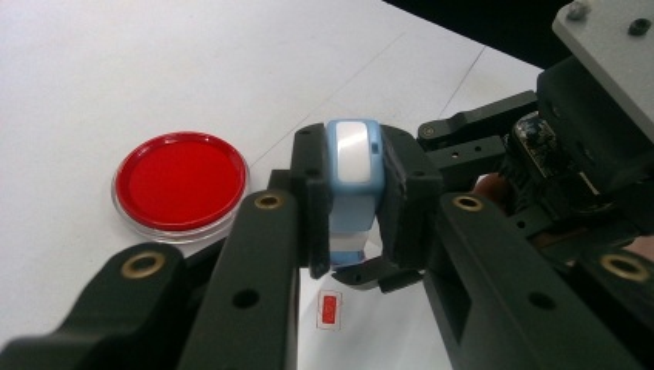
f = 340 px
Measured from the camera, the closer of the spot at (153, 225) and the spot at (161, 45) is the spot at (153, 225).
Between the spot at (266, 228) and the spot at (43, 267), the one that lies farther from the camera is the spot at (43, 267).
distance from the spot at (153, 225) to the spot at (51, 181) is roughly 79 millimetres
Seen from the camera, the spot at (392, 60) lies at a depth of 366 millimetres.
The Euclidean distance from the spot at (266, 228) to the spot at (13, 141) measures 240 millimetres.
The distance from the camera to the spot at (51, 181) is 201 millimetres.
A straight line from the spot at (161, 45) to the spot at (43, 267) would be 216 millimetres long.
